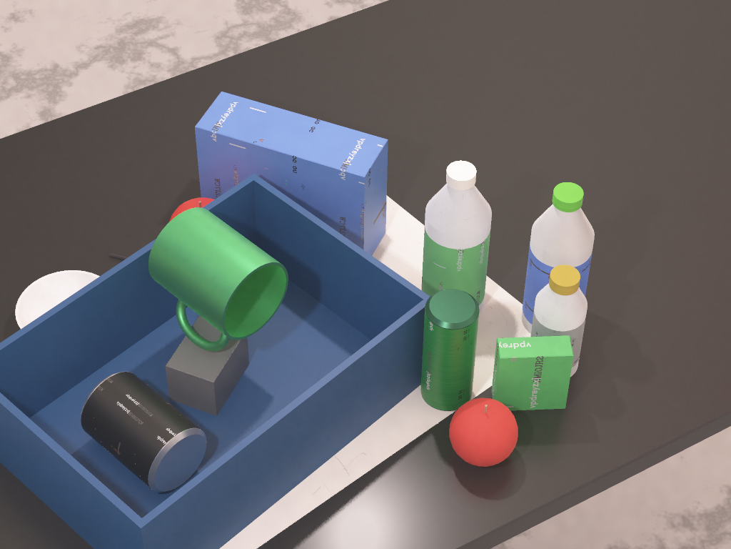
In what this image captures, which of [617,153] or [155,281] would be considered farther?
[617,153]

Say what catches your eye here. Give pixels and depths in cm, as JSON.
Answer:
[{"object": "box", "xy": [297, 164], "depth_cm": 172.5}, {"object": "bottle", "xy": [562, 309], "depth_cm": 162.3}]

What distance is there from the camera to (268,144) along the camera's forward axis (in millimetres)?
1730

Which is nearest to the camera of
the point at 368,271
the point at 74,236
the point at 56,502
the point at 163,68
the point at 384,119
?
the point at 56,502

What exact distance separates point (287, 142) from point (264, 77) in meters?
0.32

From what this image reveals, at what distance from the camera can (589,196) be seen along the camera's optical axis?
188.6 cm

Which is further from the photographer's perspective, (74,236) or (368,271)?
(74,236)

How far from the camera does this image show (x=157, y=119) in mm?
1973

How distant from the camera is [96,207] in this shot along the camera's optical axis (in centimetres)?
186.6

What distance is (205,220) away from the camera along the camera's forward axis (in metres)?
1.61

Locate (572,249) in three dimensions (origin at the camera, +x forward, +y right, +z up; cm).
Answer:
(163.5, 20.9, 2.5)

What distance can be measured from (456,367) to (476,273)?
0.431 ft

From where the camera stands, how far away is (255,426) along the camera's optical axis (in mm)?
1646

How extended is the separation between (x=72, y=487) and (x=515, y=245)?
1.958 ft

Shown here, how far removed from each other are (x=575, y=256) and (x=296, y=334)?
1.019 ft

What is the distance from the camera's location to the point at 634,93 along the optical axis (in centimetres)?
201.4

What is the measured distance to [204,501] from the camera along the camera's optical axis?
1.48 m

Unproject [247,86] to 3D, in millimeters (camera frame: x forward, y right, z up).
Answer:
(2016, -146, 232)
